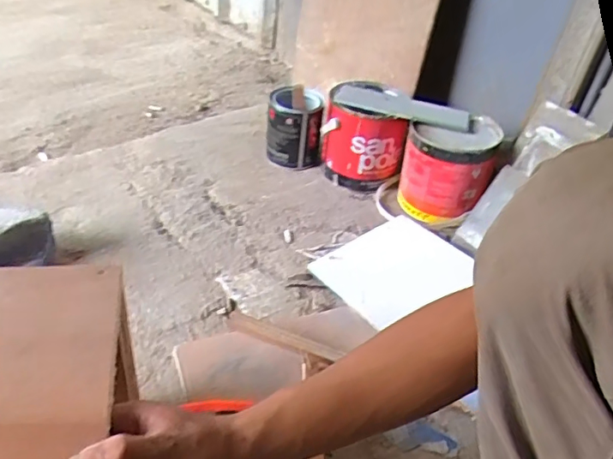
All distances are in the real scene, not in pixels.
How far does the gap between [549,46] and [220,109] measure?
75.0cm

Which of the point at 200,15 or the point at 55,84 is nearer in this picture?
the point at 55,84

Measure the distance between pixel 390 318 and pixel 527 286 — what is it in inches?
20.34

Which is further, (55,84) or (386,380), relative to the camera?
(55,84)

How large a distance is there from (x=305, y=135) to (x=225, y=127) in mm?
223

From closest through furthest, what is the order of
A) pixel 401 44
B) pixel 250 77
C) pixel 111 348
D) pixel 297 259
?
pixel 111 348
pixel 297 259
pixel 401 44
pixel 250 77

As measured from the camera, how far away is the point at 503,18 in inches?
41.40

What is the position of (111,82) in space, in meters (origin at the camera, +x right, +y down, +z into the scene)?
(-0.502, -0.379, 1.391)

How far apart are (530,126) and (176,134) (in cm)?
69.2

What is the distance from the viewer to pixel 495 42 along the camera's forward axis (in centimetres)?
107.7

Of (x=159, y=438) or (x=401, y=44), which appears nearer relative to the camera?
(x=159, y=438)

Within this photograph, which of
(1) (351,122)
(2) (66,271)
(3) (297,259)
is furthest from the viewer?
(1) (351,122)

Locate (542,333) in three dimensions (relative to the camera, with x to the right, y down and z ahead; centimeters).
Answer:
(10.9, 4.8, 24.9)

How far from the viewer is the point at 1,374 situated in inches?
15.48

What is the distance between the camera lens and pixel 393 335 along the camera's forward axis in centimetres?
45.9

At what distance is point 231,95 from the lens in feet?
4.70

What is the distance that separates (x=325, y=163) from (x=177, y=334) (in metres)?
0.51

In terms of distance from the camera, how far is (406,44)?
1099 millimetres

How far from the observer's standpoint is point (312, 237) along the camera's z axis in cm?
91.0

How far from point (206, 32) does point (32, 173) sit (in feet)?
3.74

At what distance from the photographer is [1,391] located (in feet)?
1.25

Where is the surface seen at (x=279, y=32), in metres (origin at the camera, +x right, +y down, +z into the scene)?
(-0.092, -0.683, 1.871)

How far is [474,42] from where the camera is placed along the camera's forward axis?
1079 mm
